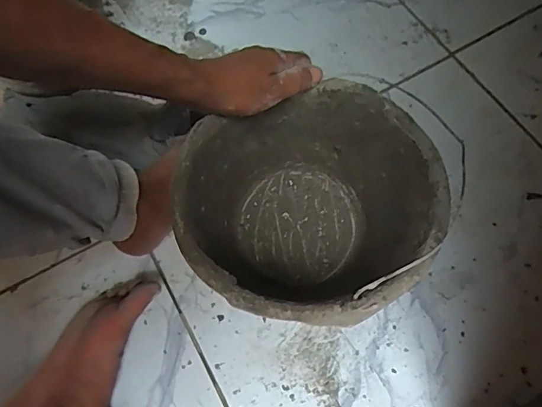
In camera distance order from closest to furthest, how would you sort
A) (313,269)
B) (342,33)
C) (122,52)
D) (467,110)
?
(122,52), (313,269), (467,110), (342,33)

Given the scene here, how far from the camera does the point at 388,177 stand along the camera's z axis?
48.9cm

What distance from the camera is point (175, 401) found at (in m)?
0.489

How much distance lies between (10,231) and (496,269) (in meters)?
0.499

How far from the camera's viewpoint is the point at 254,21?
70.2 cm

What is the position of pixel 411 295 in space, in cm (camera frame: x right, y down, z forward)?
(16.2, 10.6, 52.2)

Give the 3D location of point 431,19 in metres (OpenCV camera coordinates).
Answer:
(0.242, -0.279, 0.685)

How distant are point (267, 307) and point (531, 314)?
0.324m

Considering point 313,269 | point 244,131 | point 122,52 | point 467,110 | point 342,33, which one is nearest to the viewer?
point 122,52

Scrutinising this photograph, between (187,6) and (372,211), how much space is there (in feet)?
1.459

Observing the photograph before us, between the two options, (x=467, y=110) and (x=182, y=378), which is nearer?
(x=182, y=378)

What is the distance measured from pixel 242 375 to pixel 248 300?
0.537ft

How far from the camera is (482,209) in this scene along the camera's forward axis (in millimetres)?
559

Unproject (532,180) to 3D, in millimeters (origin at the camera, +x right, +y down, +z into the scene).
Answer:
(331, -30, 573)

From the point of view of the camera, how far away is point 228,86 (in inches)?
14.66

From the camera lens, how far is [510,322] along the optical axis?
1.652 ft

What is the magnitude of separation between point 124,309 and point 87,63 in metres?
0.268

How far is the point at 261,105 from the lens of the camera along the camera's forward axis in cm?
39.8

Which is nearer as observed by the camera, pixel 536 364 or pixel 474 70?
pixel 536 364

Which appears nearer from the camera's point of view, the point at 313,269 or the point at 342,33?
the point at 313,269

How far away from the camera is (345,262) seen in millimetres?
534

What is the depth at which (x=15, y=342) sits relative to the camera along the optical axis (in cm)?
53.5

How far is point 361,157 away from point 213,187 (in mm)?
167
